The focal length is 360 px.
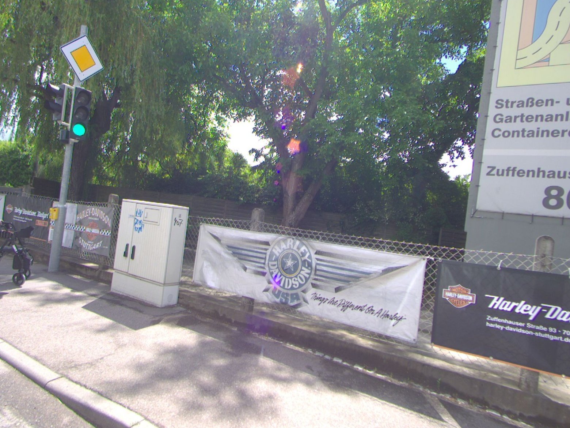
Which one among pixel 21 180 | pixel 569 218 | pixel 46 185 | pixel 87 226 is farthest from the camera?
pixel 21 180

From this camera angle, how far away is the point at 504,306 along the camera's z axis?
3.20 metres

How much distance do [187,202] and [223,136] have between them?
5.44m

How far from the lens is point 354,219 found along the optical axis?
50.3 feet

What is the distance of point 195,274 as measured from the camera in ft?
25.7

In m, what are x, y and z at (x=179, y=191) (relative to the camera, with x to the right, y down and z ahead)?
(-5.71, -1.14, 19.30)

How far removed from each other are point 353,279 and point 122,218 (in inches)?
139

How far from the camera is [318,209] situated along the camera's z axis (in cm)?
1569

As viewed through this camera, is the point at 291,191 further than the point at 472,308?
Yes

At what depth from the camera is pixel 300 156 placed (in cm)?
1446

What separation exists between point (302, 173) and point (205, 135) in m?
8.61

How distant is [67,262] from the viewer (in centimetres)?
650

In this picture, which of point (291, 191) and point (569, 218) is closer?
point (569, 218)

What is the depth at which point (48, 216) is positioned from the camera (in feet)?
20.0

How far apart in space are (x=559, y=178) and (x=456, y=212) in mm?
12492

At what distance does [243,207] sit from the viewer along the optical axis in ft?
54.1

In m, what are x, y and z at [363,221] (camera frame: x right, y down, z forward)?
(3.25, 0.30, 15.06)

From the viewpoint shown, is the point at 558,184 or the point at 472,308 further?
the point at 558,184

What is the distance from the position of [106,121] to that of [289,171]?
9.08m

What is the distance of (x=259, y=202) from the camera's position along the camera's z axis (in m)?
16.4

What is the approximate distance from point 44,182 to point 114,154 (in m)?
3.50

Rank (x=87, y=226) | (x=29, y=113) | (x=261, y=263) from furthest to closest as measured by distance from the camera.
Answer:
(x=29, y=113)
(x=87, y=226)
(x=261, y=263)

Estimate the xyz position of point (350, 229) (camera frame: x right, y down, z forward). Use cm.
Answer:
(277, 63, 1530)
